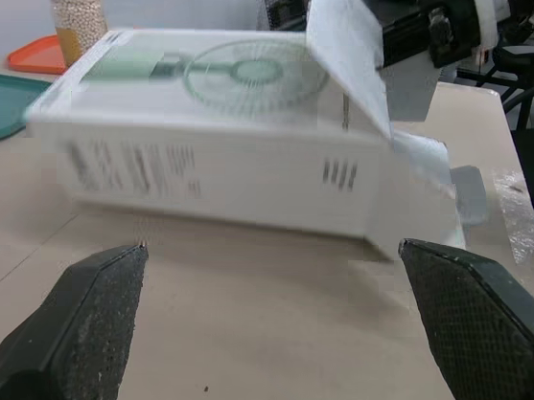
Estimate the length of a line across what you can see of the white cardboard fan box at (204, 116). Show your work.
Real size: about 27.0 cm
Edges: (49, 88), (415, 156)
Size in the image = sqrt((415 - 49)^2 + (156 - 88)^2) = 372 px
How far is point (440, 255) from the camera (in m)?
0.08
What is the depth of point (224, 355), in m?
0.22
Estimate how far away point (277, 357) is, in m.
0.22
